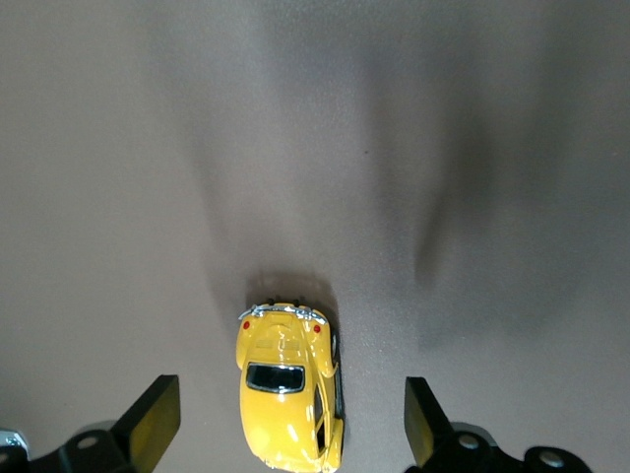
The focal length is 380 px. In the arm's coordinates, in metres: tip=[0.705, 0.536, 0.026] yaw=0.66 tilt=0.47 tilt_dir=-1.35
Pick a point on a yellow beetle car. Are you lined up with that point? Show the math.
Yellow beetle car: at (291, 404)
Spot straight below the gripper: (294, 385)
Gap right in the image ≈ 0.000 m
Gap up in the image ≈ -0.005 m
Image right, in the arm's axes = (cos(yaw), sin(yaw)) = (cos(0.66), sin(0.66)) = (0.790, 0.613)
Image up, in the arm's axes = (-sin(yaw), cos(yaw)) = (-0.613, 0.790)
Move = gap right × image right + gap up × image up = 0.000 × (0.790, 0.613) + (-0.005) × (-0.613, 0.790) = (0.003, -0.004) m
New position = tip + move = (0.705, 0.536) + (0.003, -0.004) = (0.708, 0.532) m
Distance to move = √(0.003² + (-0.004)²) = 0.005 m
Lined up (within 0.02 m)? 0.005 < 0.02, so yes
